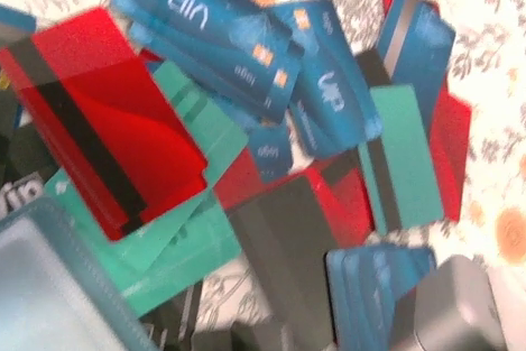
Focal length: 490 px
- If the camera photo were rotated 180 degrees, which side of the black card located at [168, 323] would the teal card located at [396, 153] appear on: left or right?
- left
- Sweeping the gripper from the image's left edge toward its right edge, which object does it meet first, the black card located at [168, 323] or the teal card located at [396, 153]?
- the black card
